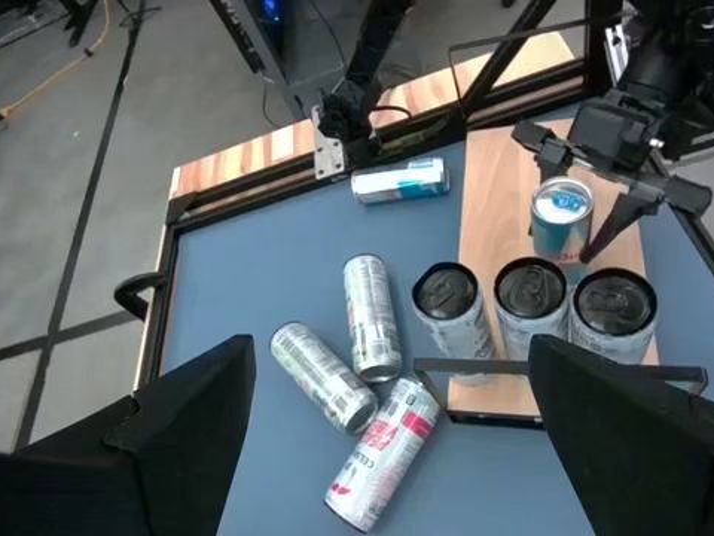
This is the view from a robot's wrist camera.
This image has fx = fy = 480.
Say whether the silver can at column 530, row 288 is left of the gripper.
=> nope
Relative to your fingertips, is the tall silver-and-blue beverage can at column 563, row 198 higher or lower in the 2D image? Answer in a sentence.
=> In the 2D image, the tall silver-and-blue beverage can at column 563, row 198 appears higher than the fingertips.
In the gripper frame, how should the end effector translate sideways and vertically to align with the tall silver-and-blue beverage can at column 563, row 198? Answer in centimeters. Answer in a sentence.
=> The alignment correction needed for the tall silver-and-blue beverage can at column 563, row 198 in the tool frame is 18.4 cm right and 3.1 cm down.
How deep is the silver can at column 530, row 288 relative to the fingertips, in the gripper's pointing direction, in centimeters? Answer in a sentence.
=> The remaining forward travel before the fingers are even with the silver can at column 530, row 288 is 24.7 cm.
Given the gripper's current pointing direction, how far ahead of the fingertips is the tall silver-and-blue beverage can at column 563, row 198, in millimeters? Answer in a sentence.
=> The forward offset of the tall silver-and-blue beverage can at column 563, row 198 from the gripper's fingertips along the approach axis is 338 mm.
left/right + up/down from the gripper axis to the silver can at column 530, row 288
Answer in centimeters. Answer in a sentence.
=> The alignment correction needed for the silver can at column 530, row 288 in the end effector's frame is 12.9 cm right and 8.2 cm down.
